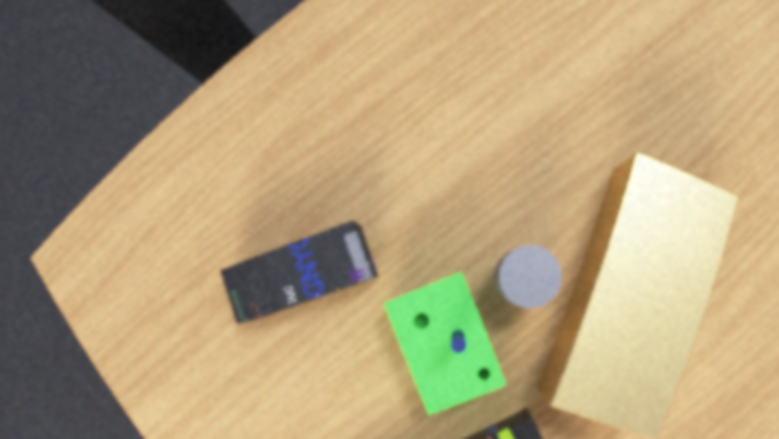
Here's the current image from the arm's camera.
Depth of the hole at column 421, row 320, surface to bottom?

Around 1.3 cm.

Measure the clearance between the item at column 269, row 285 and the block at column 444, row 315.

Around 1.6 cm.

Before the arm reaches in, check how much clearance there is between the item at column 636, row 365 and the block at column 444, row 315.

Around 2.3 cm.

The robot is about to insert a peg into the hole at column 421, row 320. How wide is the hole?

Around 0.9 cm.

